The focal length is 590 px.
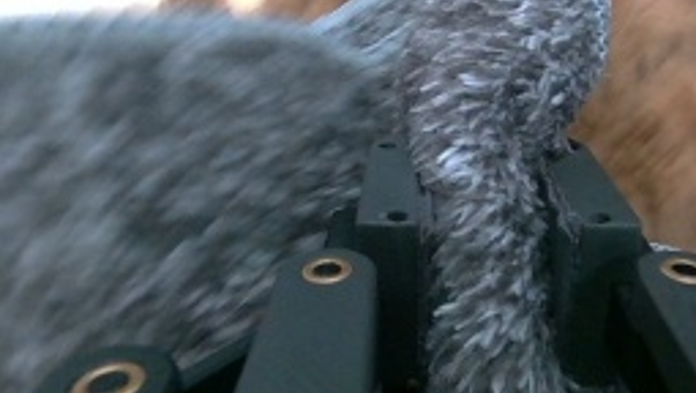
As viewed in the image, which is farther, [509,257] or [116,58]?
[116,58]

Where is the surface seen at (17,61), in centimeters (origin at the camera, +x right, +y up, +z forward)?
(-5.5, 2.3, 10.8)

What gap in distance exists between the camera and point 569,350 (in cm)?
8.2

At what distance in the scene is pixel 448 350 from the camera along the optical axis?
0.270 ft

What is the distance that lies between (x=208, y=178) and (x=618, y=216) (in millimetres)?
70

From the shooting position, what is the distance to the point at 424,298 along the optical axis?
0.085 meters

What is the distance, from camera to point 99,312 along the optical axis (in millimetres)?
108

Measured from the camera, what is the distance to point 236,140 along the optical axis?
0.113 m

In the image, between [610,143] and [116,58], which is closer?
[116,58]

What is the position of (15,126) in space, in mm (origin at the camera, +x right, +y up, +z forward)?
(-55, 12, 107)

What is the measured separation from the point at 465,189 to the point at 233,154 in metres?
0.045

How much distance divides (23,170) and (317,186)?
4.9 cm

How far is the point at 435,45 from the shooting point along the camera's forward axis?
106mm

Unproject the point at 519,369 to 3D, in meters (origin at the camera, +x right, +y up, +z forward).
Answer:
(0.024, -0.024, 0.079)

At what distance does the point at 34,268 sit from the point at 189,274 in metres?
0.024

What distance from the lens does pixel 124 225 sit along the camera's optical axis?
10.8 centimetres

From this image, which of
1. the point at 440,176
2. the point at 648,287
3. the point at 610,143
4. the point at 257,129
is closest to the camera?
the point at 648,287

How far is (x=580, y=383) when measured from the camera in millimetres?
82

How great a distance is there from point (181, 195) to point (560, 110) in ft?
0.222

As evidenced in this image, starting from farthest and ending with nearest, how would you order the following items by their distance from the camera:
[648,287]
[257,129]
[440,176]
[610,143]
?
[610,143]
[257,129]
[440,176]
[648,287]

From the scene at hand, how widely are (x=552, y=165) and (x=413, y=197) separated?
26 mm

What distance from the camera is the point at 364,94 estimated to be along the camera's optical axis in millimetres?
119

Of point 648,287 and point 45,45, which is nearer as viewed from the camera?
point 648,287
